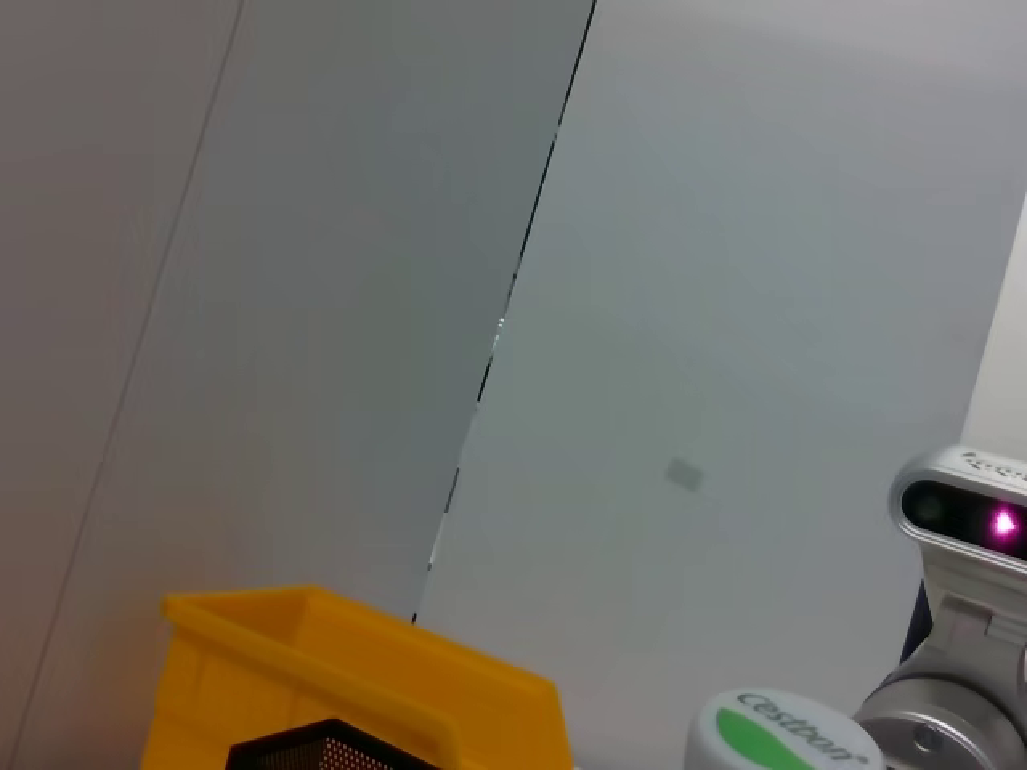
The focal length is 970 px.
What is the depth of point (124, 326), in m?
0.514
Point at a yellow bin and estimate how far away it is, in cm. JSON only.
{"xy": [262, 661], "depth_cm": 49.7}
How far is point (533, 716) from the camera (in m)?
0.567
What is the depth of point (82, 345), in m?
0.495
